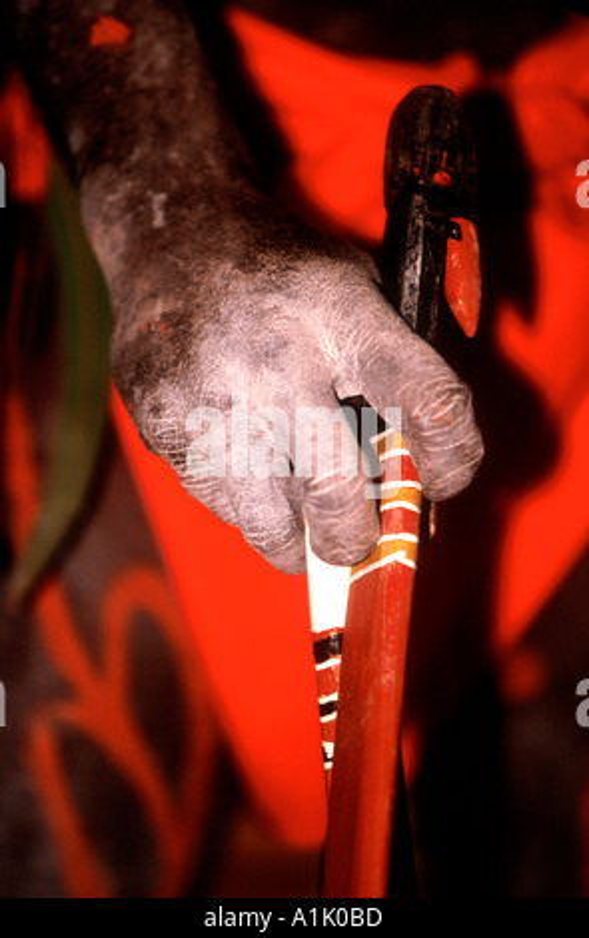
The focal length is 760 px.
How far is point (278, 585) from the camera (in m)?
0.24
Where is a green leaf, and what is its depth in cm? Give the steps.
Pixel: (76, 386)
Edge pixels: (16, 601), (64, 174)
Apparent span = sqrt((64 - 16)^2 + (601 - 174)^2) = 430 px
Physical span ≈ 15.0 cm
Distance from the camera = focal length * physical span / apparent span = 760 * 15.0 / 430 = 26.5 cm
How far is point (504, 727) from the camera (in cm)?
24.4
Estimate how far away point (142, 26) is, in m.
0.20
